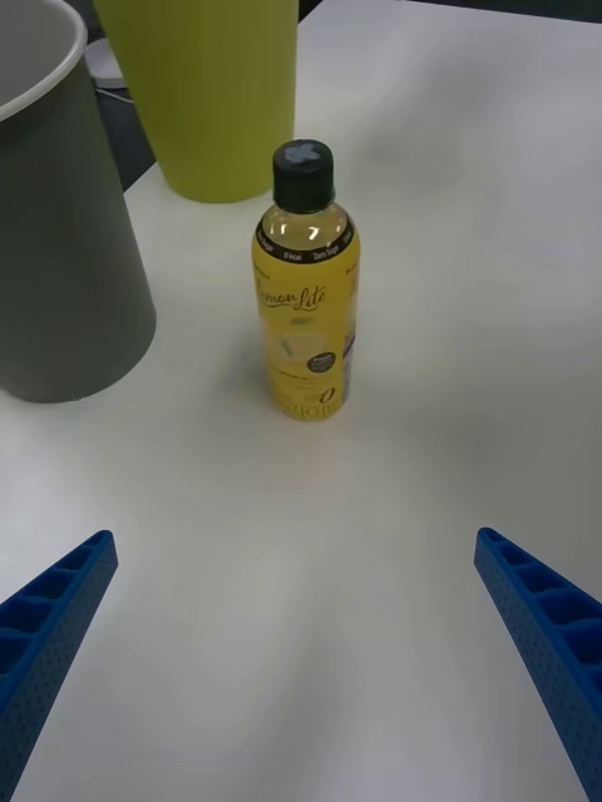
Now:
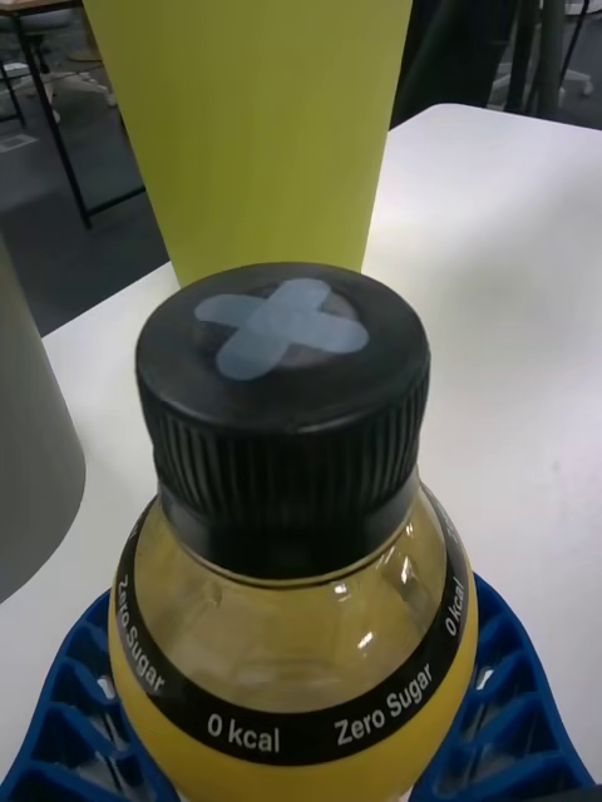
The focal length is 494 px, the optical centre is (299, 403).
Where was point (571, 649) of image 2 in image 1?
[433, 330]
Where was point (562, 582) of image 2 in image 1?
[429, 304]
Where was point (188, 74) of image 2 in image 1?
[172, 33]
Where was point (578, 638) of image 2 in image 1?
[437, 326]
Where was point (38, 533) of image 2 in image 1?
[144, 326]
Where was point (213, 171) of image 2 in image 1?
[192, 93]
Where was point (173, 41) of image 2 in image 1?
[162, 14]
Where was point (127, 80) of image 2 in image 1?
[127, 38]
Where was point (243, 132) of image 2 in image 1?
[209, 65]
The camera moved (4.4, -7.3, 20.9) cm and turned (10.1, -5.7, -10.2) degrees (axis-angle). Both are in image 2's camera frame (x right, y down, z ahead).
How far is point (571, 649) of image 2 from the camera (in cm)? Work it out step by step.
Match in image 1: (433, 330)
Lens distortion: small
Without the rotation = (433, 330) rotated by (-10.1, 5.7, 10.2) degrees = (490, 446)
Disparity in y = 446 - 649 = -203 px
Pixels from centre = 446 - 403 = 43 px
Depth = (focal length * move down - pixels from centre * move ahead) / disparity = (494 * (-7.3) - 43 * 20.9) / (-203) = (-3606.2 - 898.7) / (-203) = -4504.9 / (-203) = 22.2 cm
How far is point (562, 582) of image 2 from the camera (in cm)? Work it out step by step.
Match in image 1: (429, 304)
Lens distortion: small
Without the rotation = (429, 304) rotated by (-10.1, 5.7, 10.2) degrees = (489, 419)
Disparity in y = 419 - 582 = -163 px
Pixels from centre = 419 - 403 = 16 px
Depth = (focal length * move down - pixels from centre * move ahead) / disparity = (494 * (-7.3) - 16 * 20.9) / (-163) = (-3606.2 - 334.4) / (-163) = -3940.6 / (-163) = 24.2 cm
